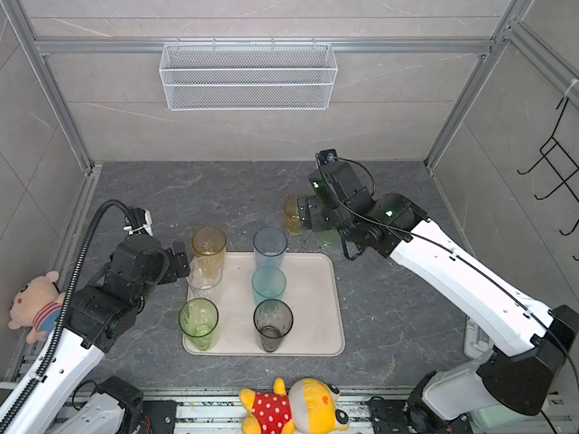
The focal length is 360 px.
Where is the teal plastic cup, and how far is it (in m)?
(264, 286), 0.916 m
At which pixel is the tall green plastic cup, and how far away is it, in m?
(198, 324), 0.852 m
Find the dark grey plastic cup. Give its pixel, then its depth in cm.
(273, 318), 71.6 cm
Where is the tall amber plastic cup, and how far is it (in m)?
(209, 255), 0.852 m
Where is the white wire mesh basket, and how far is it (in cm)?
(192, 79), 90.6 cm
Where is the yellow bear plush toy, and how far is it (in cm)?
(312, 407), 69.1 cm
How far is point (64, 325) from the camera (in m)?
0.47
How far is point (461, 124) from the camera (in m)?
1.12
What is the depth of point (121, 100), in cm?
108.9
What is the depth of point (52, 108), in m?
1.06
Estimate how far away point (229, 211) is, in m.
1.11
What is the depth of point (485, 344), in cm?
83.4
